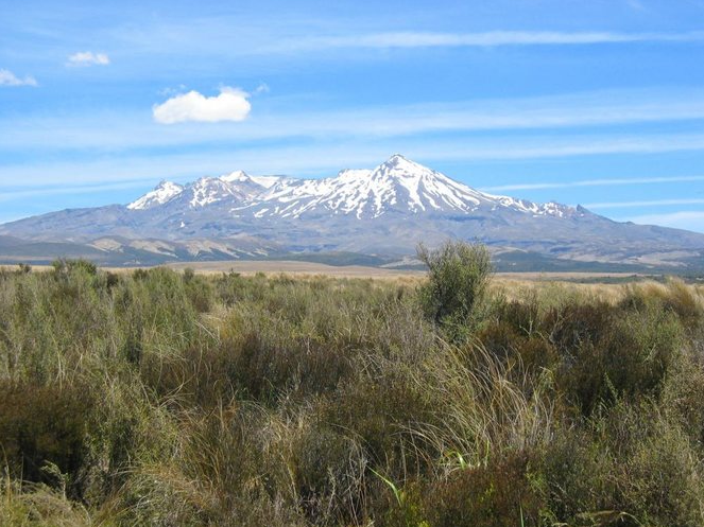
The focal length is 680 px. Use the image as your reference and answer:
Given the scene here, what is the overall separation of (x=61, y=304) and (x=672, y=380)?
880 cm

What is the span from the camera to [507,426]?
4542 millimetres

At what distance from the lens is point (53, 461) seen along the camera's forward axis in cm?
422

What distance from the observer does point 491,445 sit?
173 inches

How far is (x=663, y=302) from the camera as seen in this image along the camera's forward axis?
571 inches

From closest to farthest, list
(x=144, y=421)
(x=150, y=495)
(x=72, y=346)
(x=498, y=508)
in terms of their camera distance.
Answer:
(x=498, y=508) < (x=150, y=495) < (x=144, y=421) < (x=72, y=346)

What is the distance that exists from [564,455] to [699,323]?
7934 millimetres

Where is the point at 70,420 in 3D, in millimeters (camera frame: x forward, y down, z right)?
(4292, 999, -1787)

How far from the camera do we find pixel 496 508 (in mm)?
3268

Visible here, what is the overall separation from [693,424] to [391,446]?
6.95 feet

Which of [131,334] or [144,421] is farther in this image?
[131,334]

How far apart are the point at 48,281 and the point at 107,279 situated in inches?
152

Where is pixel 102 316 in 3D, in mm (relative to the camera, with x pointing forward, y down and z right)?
(9031, 711, -3335)

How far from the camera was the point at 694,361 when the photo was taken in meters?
6.80

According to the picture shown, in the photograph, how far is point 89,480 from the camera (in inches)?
169

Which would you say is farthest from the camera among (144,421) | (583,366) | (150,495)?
(583,366)

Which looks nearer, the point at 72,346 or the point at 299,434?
the point at 299,434

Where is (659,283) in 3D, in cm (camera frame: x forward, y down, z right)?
(1866, 56, 850)

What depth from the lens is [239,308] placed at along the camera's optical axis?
11.2m

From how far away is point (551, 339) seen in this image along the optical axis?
23.5 feet

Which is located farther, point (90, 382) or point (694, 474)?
point (90, 382)

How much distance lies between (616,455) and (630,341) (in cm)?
248

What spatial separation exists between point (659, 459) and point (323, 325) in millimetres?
6308
